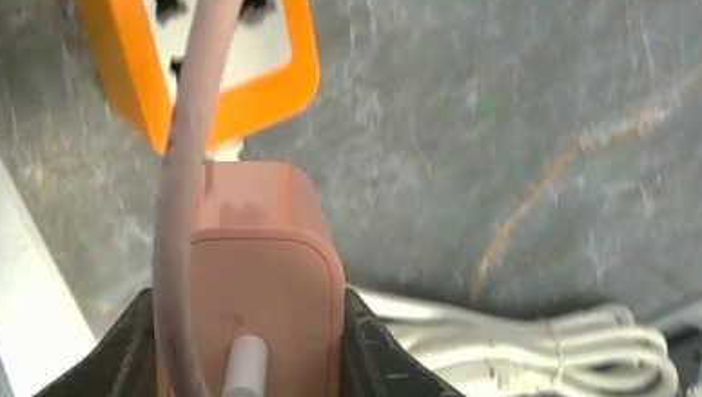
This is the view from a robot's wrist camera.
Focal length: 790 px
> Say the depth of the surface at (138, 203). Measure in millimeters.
223 mm
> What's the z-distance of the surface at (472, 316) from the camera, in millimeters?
322 mm
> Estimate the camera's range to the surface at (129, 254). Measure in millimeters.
227 mm
